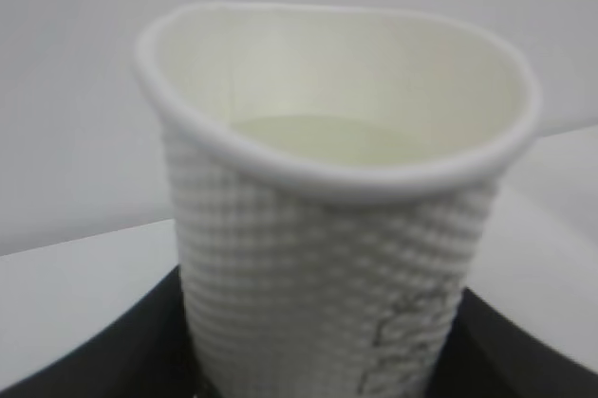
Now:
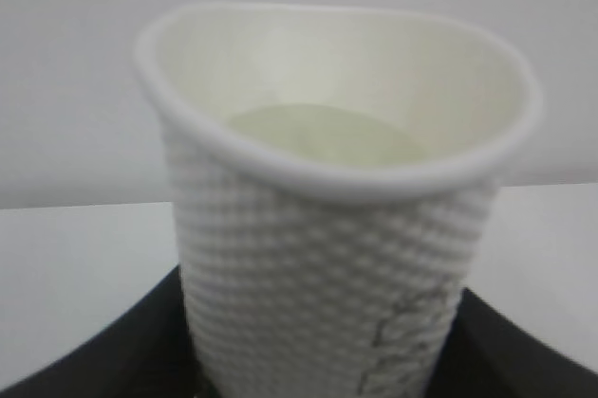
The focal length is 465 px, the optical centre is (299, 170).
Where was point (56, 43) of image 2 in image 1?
out of view
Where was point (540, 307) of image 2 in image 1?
hidden
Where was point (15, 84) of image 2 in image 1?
out of view
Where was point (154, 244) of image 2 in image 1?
[13, 286]
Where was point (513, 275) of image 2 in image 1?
hidden
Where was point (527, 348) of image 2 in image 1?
on the gripper
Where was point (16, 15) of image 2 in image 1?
out of view
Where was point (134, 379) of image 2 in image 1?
on the gripper
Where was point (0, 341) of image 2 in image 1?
out of view
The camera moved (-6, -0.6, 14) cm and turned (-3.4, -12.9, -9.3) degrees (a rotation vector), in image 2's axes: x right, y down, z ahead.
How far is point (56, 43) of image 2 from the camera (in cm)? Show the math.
Match in image 1: out of view, so can't triangulate
Depth ~ 25.5 cm
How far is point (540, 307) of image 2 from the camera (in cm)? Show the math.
Match in image 1: hidden, so can't triangulate
Depth ~ 23.8 cm
